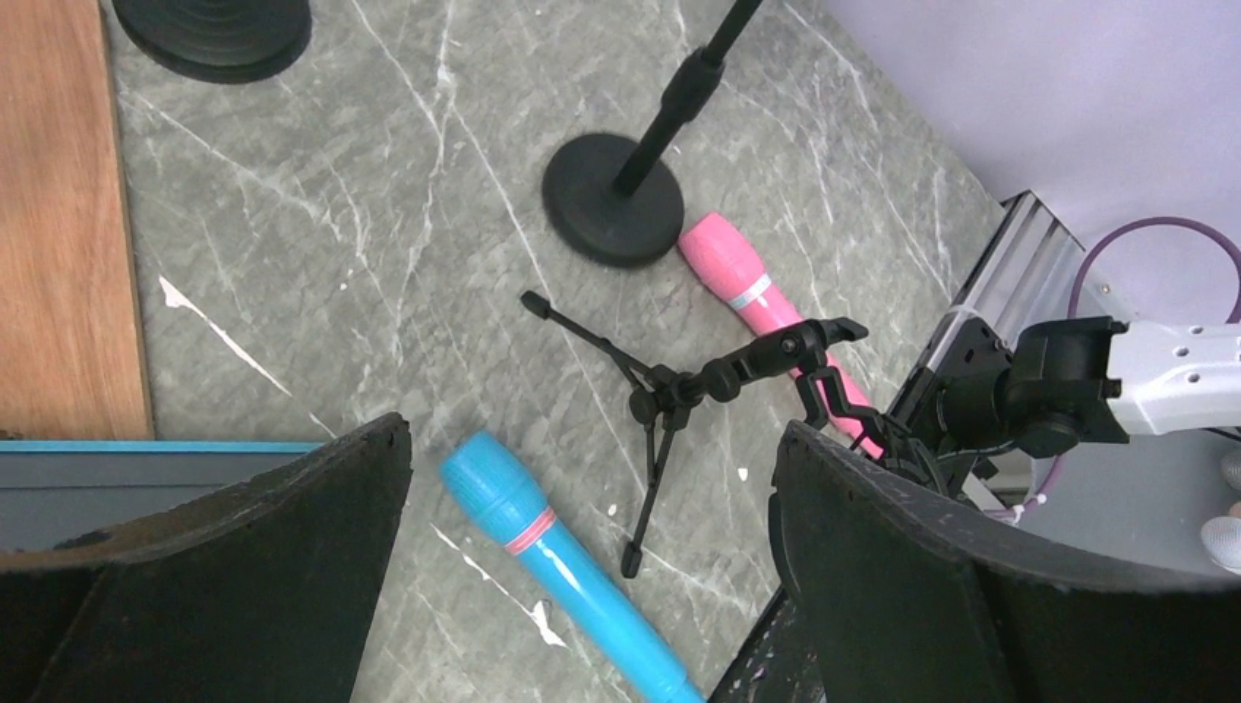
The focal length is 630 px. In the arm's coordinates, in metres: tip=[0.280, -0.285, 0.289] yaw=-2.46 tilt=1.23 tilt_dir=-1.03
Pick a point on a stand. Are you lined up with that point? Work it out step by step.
Stand: at (613, 204)
Spot straight below the gripper: (459, 505)
Error right in the picture: about 0.092 m
Error up in the picture: about 0.216 m
Picture right, in the arm's axes = (cos(yaw), sin(yaw)) = (cos(-2.46), sin(-2.46)) = (-0.777, -0.630)
Picture up, in the arm's axes = (-sin(yaw), cos(yaw)) = (0.630, -0.777)
Move = error right * picture right + error up * picture up = 0.092 * (-0.777, -0.630) + 0.216 * (0.630, -0.777) = (0.065, -0.226) m
Goal = tip + move = (0.280, -0.285) + (0.065, -0.226) = (0.345, -0.511) m
Length of the move = sqrt(0.065^2 + (-0.226)^2) = 0.235 m
Lined up (within 0.02 m)? 0.235 >= 0.02, so no
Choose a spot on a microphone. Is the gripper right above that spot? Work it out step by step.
Microphone: at (722, 257)
Spot straight below the gripper: (459, 505)
Error right in the picture: about 0.174 m
Error up in the picture: about 0.184 m
Picture right, in the arm's axes = (cos(yaw), sin(yaw)) = (cos(-2.46), sin(-2.46)) = (-0.777, -0.630)
Picture up, in the arm's axes = (-sin(yaw), cos(yaw)) = (0.630, -0.777)
Move = error right * picture right + error up * picture up = 0.174 * (-0.777, -0.630) + 0.184 * (0.630, -0.777) = (-0.019, -0.253) m
Goal = tip + move = (0.280, -0.285) + (-0.019, -0.253) = (0.261, -0.538) m
Length of the move = sqrt((-0.019)^2 + (-0.253)^2) = 0.254 m
Lined up (within 0.02 m)? 0.254 >= 0.02, so no
